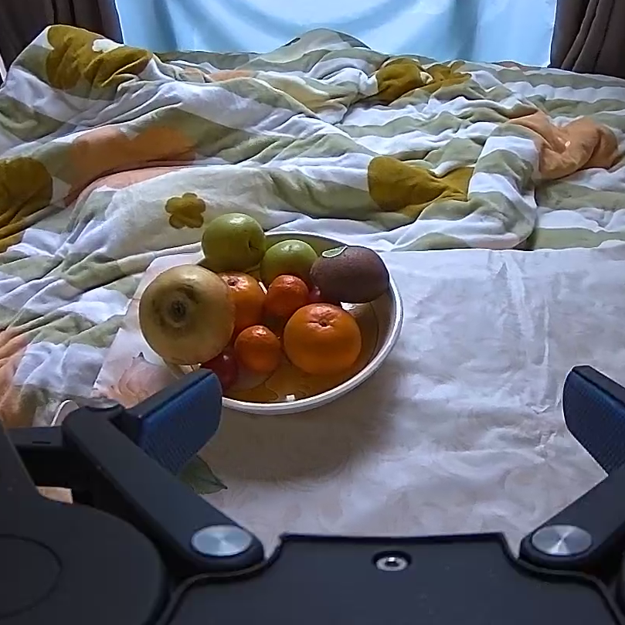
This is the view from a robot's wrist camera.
[request] After a horizontal flip of this frame, like a selfie preview, where would the yellow pear appear: left or right?
[reply] Right.
[request] For someone standing across from the camera and looking straight back at it, is the yellow pear to the left or right of the kiwi?
[reply] Right.
